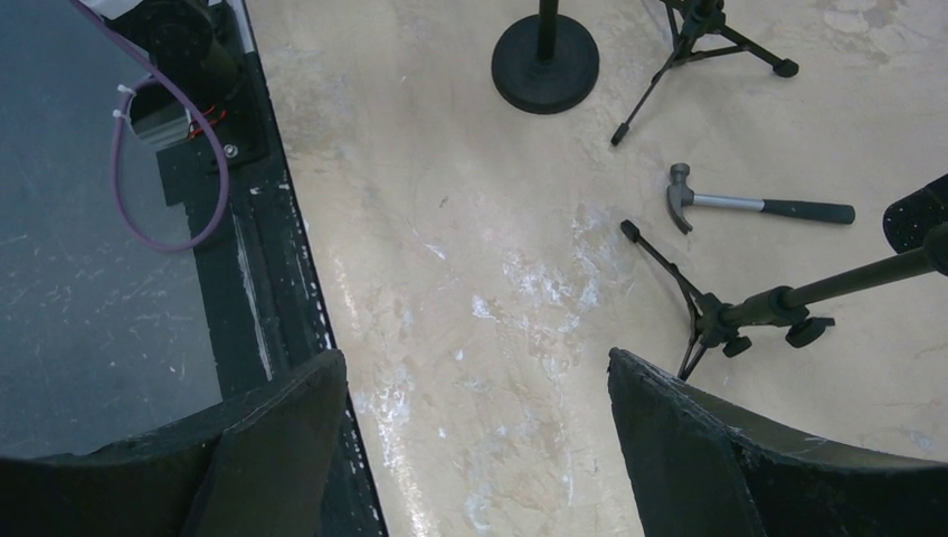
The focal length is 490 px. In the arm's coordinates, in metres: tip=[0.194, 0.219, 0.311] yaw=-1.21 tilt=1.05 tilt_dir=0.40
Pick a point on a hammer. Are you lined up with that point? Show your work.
Hammer: pixel (831, 213)
Where the gripper would land if lowered vertically: (505, 381)
Offset right in the picture ~ 0.298 m
Offset up in the picture ~ 0.146 m
Picture right, in the arm's axes = (cos(yaw), sin(yaw)) = (cos(-1.21), sin(-1.21)) = (0.353, -0.936)
Picture up, in the arm's axes = (-sin(yaw), cos(yaw)) = (0.936, 0.353)
Move = offset right * picture right + offset up * picture up = 0.298 * (0.353, -0.936) + 0.146 * (0.936, 0.353) = (0.242, -0.227) m
Goal = tip + move = (0.194, 0.219) + (0.242, -0.227) = (0.436, -0.008) m
Length of the move = sqrt(0.242**2 + (-0.227)**2) = 0.332 m
Lined up (within 0.02 m)? 0.332 >= 0.02, so no
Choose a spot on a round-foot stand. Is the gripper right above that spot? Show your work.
Round-foot stand: pixel (544, 66)
Where the gripper would land if lowered vertically: (505, 381)
Offset right in the picture ~ 0.044 m
Offset up in the picture ~ 0.306 m
Picture right, in the arm's axes = (cos(yaw), sin(yaw)) = (cos(-1.21), sin(-1.21)) = (0.353, -0.936)
Picture up, in the arm's axes = (-sin(yaw), cos(yaw)) = (0.936, 0.353)
Move = offset right * picture right + offset up * picture up = 0.044 * (0.353, -0.936) + 0.306 * (0.936, 0.353) = (0.302, 0.067) m
Goal = tip + move = (0.194, 0.219) + (0.302, 0.067) = (0.496, 0.286) m
Length of the move = sqrt(0.302**2 + 0.067**2) = 0.309 m
Lined up (within 0.02 m)? 0.309 >= 0.02, so no
